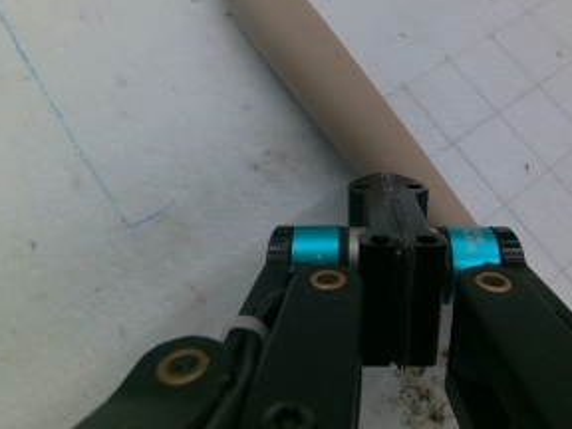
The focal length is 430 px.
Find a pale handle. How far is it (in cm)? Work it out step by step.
Location: (310, 60)
Edge pixels: (312, 116), (364, 76)
Span in the image = √((364 - 312)² + (116 - 76)²) = 66 px
Real span ≈ 1.7 cm
Depth = focal length × real span / span in the image = 430 × 1.7 / 66 = 11.1 cm
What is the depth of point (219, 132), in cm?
12.5
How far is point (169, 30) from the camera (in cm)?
13.7
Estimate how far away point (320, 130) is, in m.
0.128
